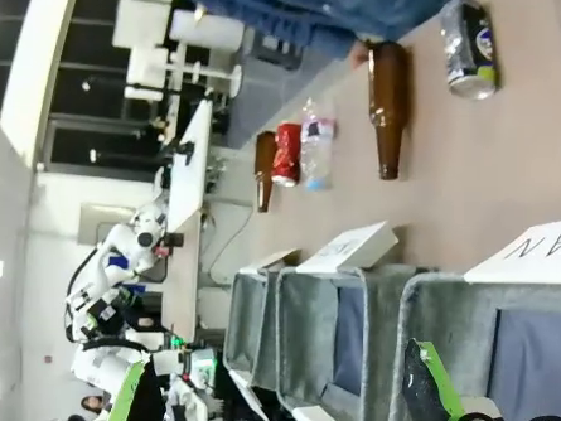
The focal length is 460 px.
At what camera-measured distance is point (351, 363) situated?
641 mm

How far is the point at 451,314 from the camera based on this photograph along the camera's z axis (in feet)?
1.361

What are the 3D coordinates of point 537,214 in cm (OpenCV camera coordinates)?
(23.8, -0.1, 38.1)

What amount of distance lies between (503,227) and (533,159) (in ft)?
0.248

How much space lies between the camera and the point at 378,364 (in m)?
0.451

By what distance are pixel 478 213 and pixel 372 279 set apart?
5.32 inches

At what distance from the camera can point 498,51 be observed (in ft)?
1.435

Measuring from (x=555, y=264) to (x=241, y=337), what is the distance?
28.21 inches

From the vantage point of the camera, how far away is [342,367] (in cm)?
66.5

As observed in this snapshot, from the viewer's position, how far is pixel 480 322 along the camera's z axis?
0.405 m

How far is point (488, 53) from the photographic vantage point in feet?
1.429

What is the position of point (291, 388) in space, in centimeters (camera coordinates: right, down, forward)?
(2.2, 30.1, 73.8)

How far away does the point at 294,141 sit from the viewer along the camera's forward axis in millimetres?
913

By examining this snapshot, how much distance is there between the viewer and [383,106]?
0.597 meters

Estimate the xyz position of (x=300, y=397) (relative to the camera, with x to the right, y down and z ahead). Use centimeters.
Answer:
(3.6, 31.0, 72.2)
